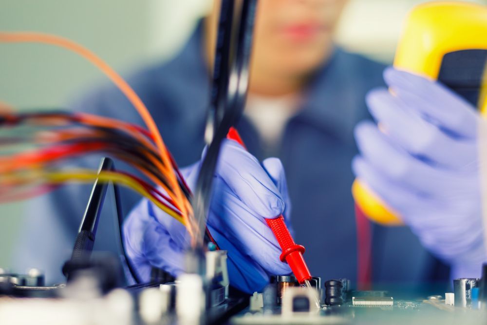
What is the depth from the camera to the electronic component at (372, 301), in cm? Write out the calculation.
Opposite edges: (351, 301), (393, 301)
Physical size across the view ≈ 2.3 cm
Size in the image = 393 − 351 = 42 px
Focal length ≈ 1190 px
Depth = focal length × physical size ÷ size in the image = 1190 × 2.3 ÷ 42 = 65.2 cm
